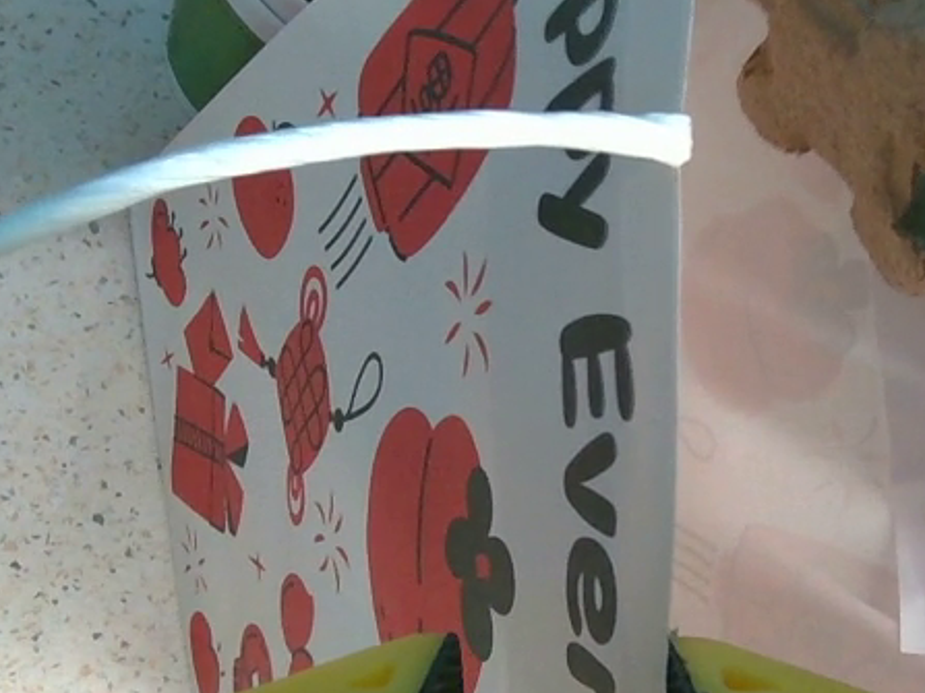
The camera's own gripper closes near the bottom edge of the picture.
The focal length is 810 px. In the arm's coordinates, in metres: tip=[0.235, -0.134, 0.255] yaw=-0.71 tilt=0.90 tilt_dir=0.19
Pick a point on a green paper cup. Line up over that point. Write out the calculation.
Green paper cup: at (222, 23)
Spot straight below the gripper: (557, 675)
Error right in the picture ≈ -0.008 m
Error up in the picture ≈ 0.166 m
Picture right, in the arm's axes = (cos(yaw), sin(yaw)) = (cos(-0.71), sin(-0.71)) = (0.758, -0.652)
Picture up, in the arm's axes = (-sin(yaw), cos(yaw)) = (0.652, 0.758)
Move = error right × picture right + error up × picture up = -0.008 × (0.758, -0.652) + 0.166 × (0.652, 0.758) = (0.102, 0.131) m
New position = tip + move = (0.235, -0.134) + (0.102, 0.131) = (0.337, -0.003) m
Length of the move = √(0.102² + 0.131²) = 0.166 m
Lined up to begin with (within 0.02 m)? 0.166 ≥ 0.02, so no
